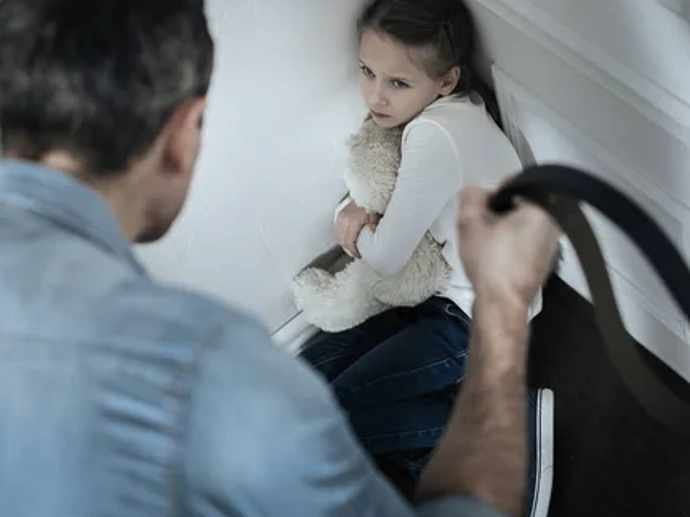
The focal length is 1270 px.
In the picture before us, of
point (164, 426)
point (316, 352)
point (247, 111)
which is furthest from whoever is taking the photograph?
point (316, 352)

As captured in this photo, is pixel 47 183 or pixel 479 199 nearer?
pixel 47 183

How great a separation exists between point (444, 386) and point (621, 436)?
23 cm

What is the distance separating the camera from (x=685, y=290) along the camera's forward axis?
3.05 feet

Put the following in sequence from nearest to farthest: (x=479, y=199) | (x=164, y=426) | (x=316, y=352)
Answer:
(x=164, y=426), (x=479, y=199), (x=316, y=352)

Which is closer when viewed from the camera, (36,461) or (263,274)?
(36,461)

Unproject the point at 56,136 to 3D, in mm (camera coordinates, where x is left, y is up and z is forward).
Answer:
(194, 82, 854)

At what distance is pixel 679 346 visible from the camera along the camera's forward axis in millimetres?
1524

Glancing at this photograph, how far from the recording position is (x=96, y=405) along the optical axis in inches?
28.8

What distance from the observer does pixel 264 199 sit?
154cm

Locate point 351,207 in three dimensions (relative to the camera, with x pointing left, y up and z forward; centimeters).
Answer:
(-1, 7, 161)

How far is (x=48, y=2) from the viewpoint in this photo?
85 centimetres

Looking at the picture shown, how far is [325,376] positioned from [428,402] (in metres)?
0.15

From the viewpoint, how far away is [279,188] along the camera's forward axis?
1550mm

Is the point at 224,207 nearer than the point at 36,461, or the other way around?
the point at 36,461

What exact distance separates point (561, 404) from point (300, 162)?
448 millimetres

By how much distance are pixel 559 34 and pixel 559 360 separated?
49 cm

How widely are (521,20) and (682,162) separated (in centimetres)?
24

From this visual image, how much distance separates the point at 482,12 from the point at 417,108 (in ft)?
0.46

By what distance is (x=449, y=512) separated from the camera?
91cm

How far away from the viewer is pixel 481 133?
1.48 metres

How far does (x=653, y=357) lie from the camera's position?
1.60m

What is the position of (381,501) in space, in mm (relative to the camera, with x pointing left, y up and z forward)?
(-23, -154, 801)
